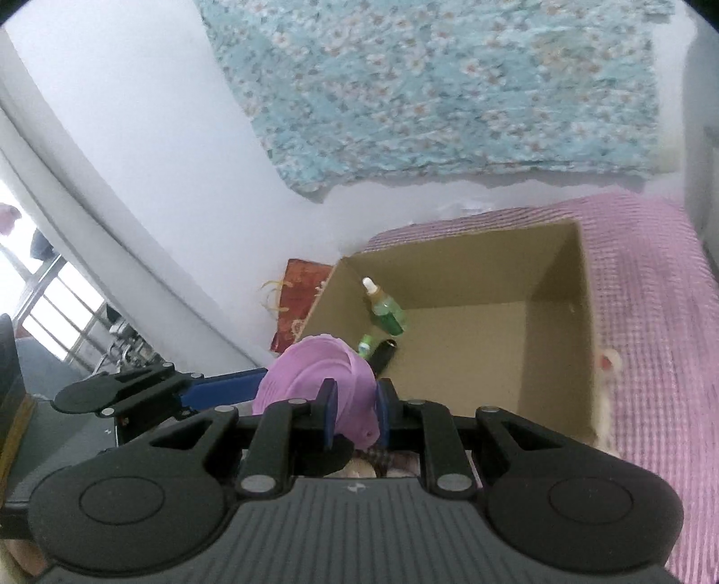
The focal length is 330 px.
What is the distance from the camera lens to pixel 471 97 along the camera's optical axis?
0.699 meters

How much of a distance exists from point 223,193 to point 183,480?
3.246ft

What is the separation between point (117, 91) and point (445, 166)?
964 mm

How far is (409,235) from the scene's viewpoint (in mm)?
595

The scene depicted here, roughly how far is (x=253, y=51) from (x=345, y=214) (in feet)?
2.225

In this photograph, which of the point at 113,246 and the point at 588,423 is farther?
the point at 113,246

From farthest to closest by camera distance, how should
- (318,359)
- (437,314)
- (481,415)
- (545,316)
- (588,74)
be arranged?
(588,74), (437,314), (545,316), (318,359), (481,415)

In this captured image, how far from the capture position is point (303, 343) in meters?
0.157

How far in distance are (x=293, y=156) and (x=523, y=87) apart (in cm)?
75.8

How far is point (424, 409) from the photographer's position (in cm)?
9.2

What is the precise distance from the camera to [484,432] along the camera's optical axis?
0.079 meters

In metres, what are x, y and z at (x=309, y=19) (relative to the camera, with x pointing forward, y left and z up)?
(0.647, 0.128, 0.753)

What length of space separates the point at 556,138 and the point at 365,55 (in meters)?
0.540

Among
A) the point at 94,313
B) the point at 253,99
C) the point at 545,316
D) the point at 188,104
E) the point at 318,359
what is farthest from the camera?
the point at 94,313

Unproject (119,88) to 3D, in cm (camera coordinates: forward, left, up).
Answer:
(58.7, 64.1, 58.0)

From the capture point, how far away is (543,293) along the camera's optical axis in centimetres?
34.1

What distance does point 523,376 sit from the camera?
12.15 inches

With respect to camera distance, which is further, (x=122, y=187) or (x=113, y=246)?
(x=113, y=246)

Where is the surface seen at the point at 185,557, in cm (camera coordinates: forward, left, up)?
(3.4, 2.5, -3.7)

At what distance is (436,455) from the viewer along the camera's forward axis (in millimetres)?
66

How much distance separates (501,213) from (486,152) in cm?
42.8

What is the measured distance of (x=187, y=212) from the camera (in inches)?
31.75

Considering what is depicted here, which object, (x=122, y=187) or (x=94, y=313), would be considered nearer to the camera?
(x=122, y=187)
